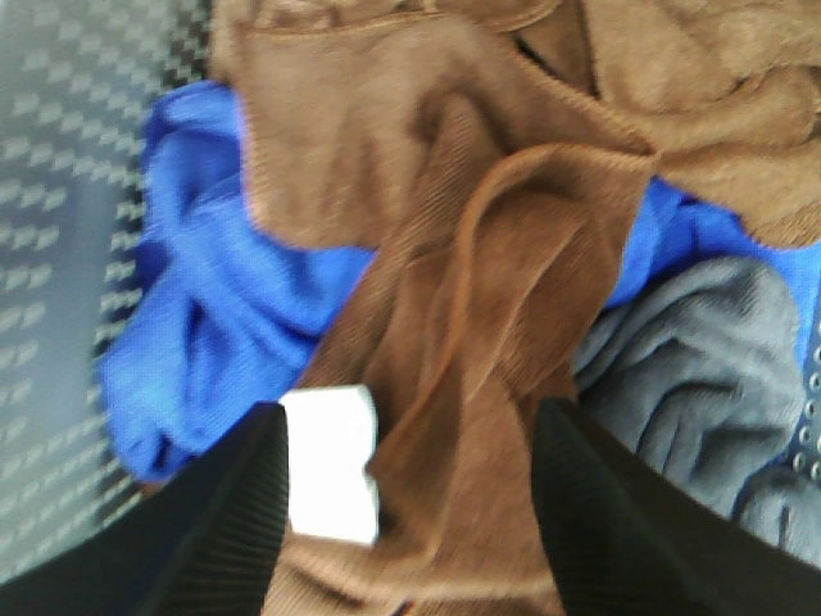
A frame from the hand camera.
Q1. Gripper pointing at the blue cloth at (207,334) with under 3 cm of offset from its axis?
A1. no

Q2. tcp to the blurred towel at (475,361) along the approach axis, how far
Roughly is fine.
A2. about 5 cm

Q3. Are my fingertips within 8 cm of the grey cloth at (699,361)?
A3. no

